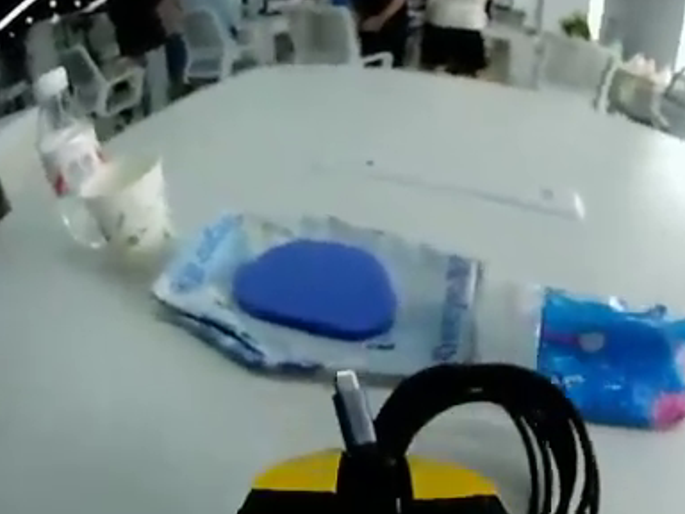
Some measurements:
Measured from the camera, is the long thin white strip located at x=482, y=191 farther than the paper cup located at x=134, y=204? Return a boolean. true
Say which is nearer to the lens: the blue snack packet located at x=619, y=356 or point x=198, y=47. the blue snack packet located at x=619, y=356
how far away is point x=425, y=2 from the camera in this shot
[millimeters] 1980 mm
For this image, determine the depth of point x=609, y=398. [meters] 0.164 m
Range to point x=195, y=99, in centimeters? 72.2 cm
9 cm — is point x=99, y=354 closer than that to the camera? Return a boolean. false
